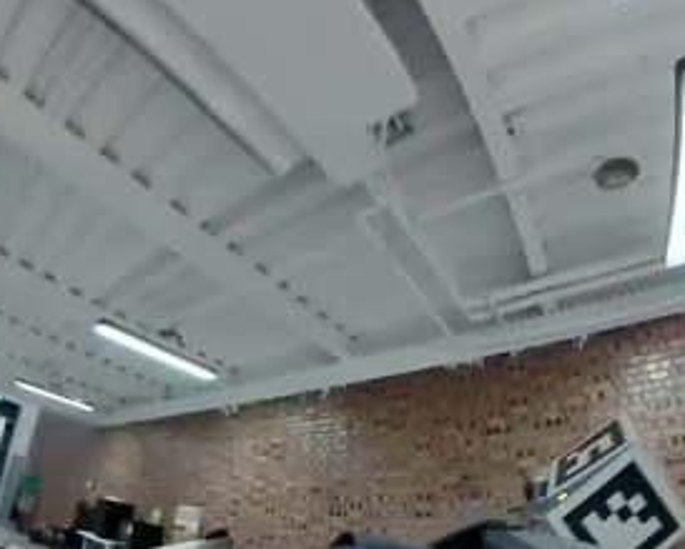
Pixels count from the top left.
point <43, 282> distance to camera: 300.0 centimetres
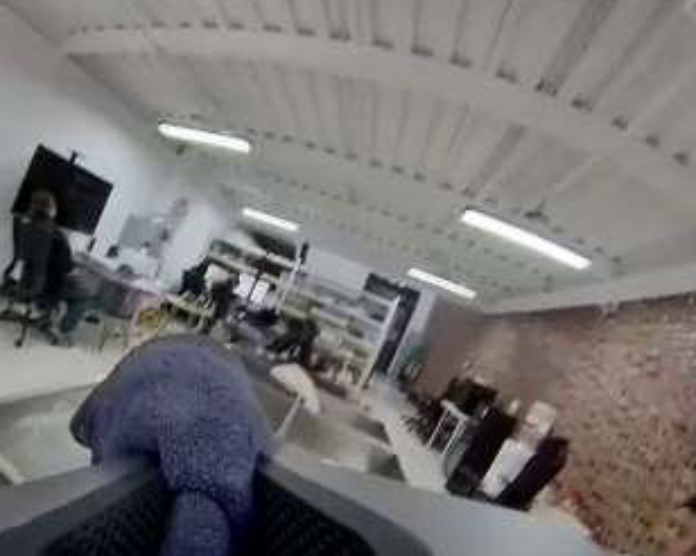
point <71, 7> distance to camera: 178.6 centimetres
